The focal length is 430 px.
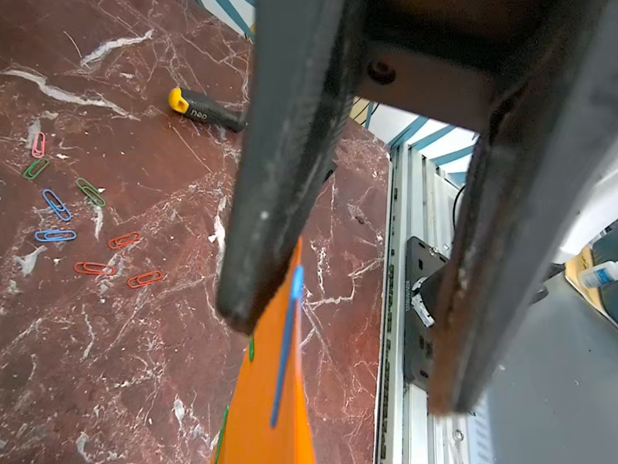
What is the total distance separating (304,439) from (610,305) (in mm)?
887

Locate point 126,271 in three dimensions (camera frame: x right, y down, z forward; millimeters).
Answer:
(-143, 29, 327)

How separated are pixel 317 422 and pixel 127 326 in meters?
0.168

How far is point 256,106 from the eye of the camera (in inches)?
2.63

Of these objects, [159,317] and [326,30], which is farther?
[159,317]

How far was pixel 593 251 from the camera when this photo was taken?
0.907 m

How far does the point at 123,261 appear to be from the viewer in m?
0.330

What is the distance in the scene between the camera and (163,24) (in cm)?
54.1

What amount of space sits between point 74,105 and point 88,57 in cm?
7.2

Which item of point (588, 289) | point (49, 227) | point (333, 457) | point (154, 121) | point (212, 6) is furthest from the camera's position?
point (588, 289)

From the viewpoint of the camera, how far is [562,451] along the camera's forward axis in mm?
511

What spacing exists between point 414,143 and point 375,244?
10.55 inches

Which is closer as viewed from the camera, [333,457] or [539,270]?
[539,270]

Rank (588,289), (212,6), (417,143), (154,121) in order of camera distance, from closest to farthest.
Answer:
(154,121) < (212,6) < (417,143) < (588,289)

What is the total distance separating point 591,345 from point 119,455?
0.710 metres

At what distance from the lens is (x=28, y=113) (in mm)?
356

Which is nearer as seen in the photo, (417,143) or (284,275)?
(284,275)

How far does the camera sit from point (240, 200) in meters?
0.066

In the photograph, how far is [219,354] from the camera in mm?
333

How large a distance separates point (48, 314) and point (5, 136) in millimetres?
148

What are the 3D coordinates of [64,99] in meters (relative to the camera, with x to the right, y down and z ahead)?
(-0.223, -0.111, 0.385)

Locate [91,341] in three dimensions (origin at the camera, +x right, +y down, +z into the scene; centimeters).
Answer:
(-14.9, 7.0, 28.3)

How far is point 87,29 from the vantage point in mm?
455
